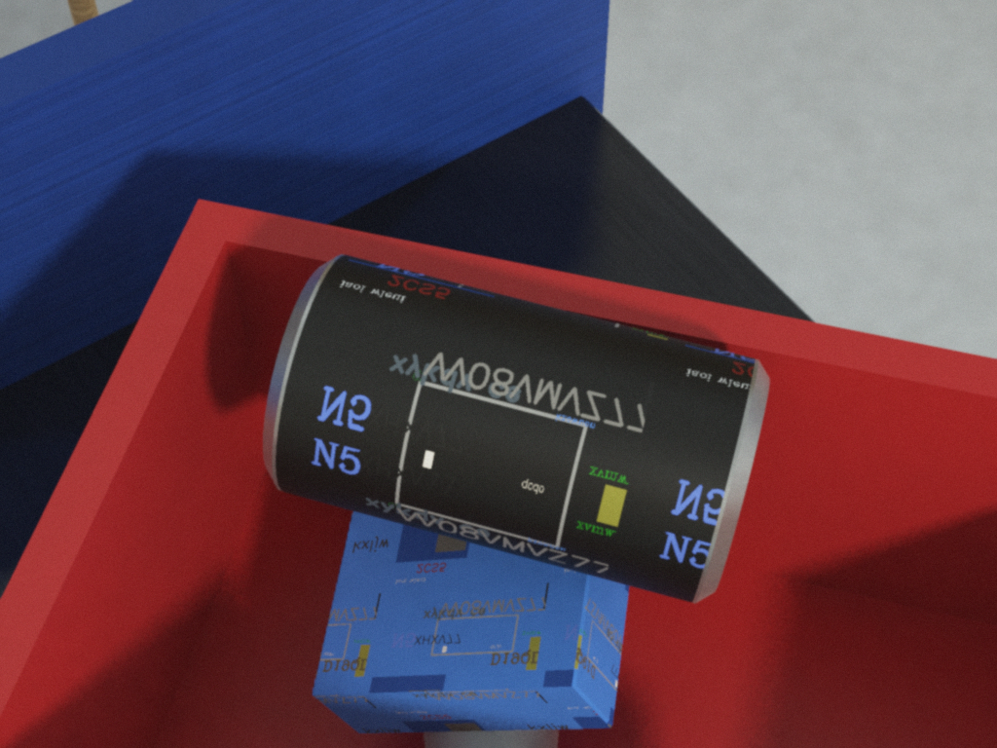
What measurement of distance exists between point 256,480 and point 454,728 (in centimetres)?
13.0

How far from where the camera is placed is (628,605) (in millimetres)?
551

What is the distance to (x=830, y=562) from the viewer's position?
542mm

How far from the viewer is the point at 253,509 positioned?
0.573 metres

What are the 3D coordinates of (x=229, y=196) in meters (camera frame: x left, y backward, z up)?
(0.097, -0.608, 0.064)

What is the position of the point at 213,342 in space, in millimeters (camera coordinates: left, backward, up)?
(84, -498, 9)

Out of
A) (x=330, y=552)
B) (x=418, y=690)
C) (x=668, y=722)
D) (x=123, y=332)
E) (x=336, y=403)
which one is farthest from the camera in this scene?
(x=123, y=332)

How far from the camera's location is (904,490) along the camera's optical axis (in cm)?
50.0

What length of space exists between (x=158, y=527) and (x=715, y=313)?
17.0 cm

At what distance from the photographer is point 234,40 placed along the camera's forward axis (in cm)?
55.7

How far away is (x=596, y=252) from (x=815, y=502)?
0.537ft

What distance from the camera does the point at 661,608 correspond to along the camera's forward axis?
0.550 meters

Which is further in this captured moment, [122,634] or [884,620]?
[884,620]

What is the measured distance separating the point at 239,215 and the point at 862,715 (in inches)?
9.66

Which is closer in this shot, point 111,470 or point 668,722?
point 111,470

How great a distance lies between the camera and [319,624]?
54.7 centimetres

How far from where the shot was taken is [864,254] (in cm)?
168.3

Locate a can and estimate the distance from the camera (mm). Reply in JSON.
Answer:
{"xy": [514, 426], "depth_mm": 418}
